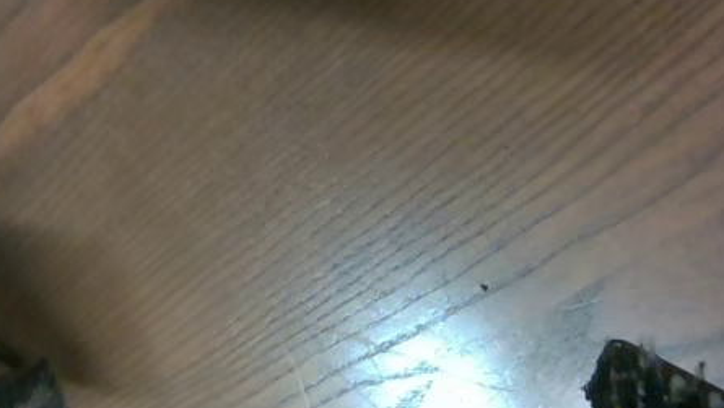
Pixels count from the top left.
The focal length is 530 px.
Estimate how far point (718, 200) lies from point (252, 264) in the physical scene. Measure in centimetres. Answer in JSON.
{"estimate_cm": 18}
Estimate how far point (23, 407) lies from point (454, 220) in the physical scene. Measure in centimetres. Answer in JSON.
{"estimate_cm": 16}
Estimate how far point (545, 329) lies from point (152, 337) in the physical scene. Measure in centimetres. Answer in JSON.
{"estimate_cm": 17}
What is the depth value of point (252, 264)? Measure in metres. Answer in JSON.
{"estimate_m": 0.22}
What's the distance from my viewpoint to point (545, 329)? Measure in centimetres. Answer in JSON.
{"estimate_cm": 21}
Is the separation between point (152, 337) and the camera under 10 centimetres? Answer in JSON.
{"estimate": false}
